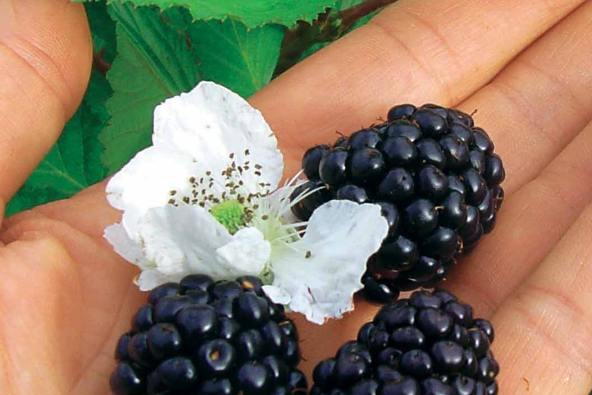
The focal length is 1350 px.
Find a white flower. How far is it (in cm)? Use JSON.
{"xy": [234, 210], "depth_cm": 20.3}
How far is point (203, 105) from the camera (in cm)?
20.2
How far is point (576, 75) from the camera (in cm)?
23.3
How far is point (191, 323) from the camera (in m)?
0.18
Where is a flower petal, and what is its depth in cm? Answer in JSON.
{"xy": [197, 245], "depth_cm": 18.8}
